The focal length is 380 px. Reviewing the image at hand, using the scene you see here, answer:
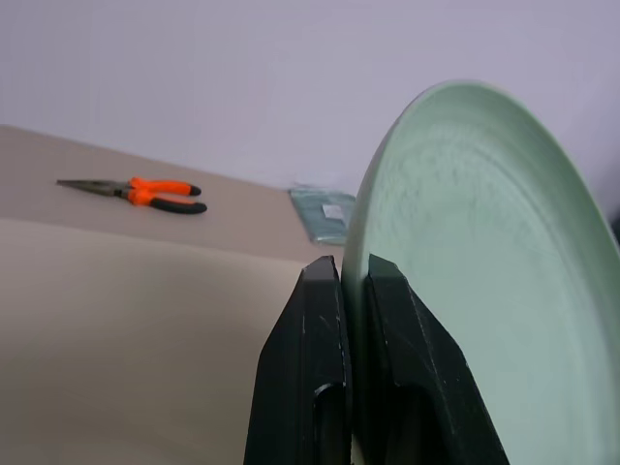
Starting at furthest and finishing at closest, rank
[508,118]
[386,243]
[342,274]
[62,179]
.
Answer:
[62,179] > [508,118] > [386,243] > [342,274]

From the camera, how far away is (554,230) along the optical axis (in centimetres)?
19.8

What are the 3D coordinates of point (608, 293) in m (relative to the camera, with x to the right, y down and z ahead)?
(0.154, 0.030, 0.194)

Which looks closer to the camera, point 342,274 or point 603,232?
point 342,274

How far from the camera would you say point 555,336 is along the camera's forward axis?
0.605ft

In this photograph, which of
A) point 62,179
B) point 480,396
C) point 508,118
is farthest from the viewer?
point 62,179

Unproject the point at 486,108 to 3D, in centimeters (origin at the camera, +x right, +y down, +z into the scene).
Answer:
(7.8, -5.5, 16.7)

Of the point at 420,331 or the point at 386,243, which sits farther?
the point at 386,243

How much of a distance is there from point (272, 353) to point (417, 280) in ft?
0.27

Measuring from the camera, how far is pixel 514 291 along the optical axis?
0.573 feet

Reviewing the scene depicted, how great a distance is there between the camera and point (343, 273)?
0.278ft

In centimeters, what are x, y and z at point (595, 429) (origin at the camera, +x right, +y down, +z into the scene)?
(13.2, 9.0, 17.4)

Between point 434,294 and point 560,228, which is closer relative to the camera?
point 434,294

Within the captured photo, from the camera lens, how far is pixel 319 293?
0.07m

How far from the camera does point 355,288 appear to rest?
0.08 m

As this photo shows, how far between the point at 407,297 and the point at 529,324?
13.5 centimetres

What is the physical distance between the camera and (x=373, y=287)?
0.251 feet

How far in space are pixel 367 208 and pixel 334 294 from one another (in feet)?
0.08

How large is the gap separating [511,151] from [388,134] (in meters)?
0.10

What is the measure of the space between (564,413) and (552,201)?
0.10m

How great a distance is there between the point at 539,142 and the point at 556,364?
10.7 centimetres

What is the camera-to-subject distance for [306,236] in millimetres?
554

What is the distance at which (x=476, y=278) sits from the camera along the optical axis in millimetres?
157
